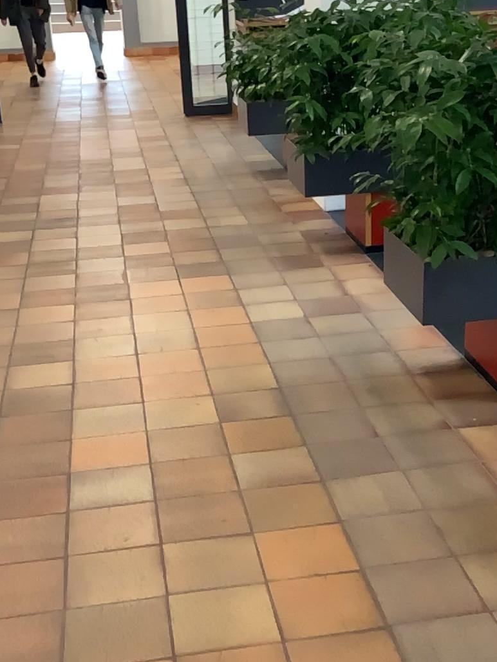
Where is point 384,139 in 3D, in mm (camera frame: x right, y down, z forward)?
(446, -626, 3381)

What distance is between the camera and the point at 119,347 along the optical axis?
420 cm

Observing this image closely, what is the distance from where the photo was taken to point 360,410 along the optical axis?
11.6 ft

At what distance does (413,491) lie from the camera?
9.78ft

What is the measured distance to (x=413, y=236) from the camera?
324cm

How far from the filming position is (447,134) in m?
3.09

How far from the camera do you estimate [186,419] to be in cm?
352

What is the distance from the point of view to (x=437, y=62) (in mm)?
3164

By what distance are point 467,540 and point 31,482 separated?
1324 mm

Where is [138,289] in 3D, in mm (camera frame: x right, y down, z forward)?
(-517, -195, 4874)

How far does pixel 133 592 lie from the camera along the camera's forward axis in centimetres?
257

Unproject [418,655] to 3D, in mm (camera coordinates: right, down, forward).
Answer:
(380, 727, 2263)

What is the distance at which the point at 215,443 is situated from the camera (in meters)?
3.34
